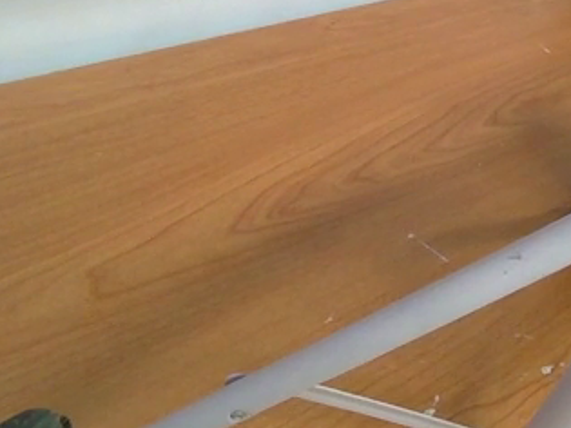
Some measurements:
Which has more distance from the camera: the stand at (367, 338) or the surface at (517, 164)? -> the surface at (517, 164)
distance from camera to the surface at (227, 91)? -> 0.562 m
distance camera the surface at (298, 191) -> 0.493 m
How far is the surface at (19, 156) from me, looking through this camera? -> 0.489 m
At what distance from the camera does the surface at (140, 104) appear? -> 0.539 m
